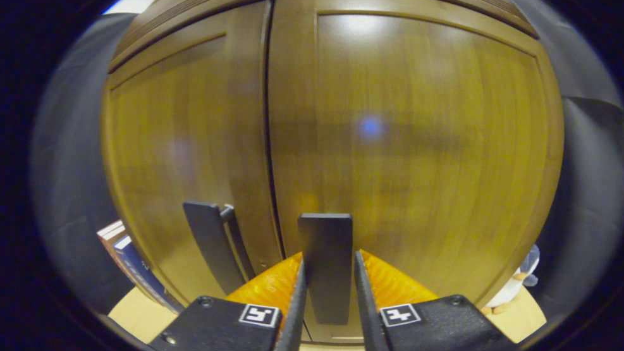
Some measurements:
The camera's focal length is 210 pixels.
Prompt: The spot at pixel (380, 133) or the spot at pixel (382, 239): which one is nearer the camera?
Response: the spot at pixel (380, 133)

Prompt: How much is the distance from the spot at pixel (315, 24) to the spot at pixel (312, 104), in cm?
Response: ~7.1 cm

Prompt: Find the distance between the spot at pixel (315, 24) and the camera. In cm, please.
Response: ~10.5 cm

Prompt: What's the camera's distance to the spot at pixel (312, 104), in cm?
Response: ~12.6 cm

Prompt: How far is the spot at pixel (247, 133) away from the spot at pixel (382, 239), in cm?
Response: ~14.3 cm

Prompt: The spot at pixel (317, 182) to the spot at pixel (203, 46), how far, in cm?
Response: ~15.9 cm

Prompt: How far from the camera would you say the spot at pixel (317, 182) is, in cm?
Response: ~14.5 cm

Prompt: How far away does the spot at pixel (203, 46) sit from the point where this was shot, in cm?
Response: ~11.4 cm

